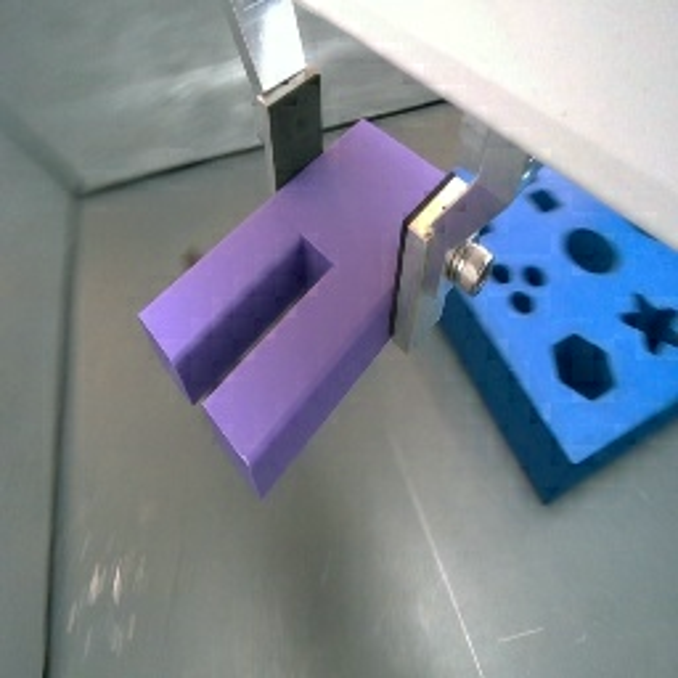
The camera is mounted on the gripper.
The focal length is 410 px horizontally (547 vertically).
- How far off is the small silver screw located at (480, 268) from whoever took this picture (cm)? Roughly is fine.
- 11 cm
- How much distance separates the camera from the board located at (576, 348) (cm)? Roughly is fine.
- 31 cm
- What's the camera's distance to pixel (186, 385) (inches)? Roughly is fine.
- 5 in
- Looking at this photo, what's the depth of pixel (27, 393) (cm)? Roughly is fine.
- 32 cm
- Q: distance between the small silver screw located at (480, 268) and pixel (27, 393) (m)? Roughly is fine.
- 0.35 m
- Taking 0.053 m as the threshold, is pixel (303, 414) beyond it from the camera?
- Yes
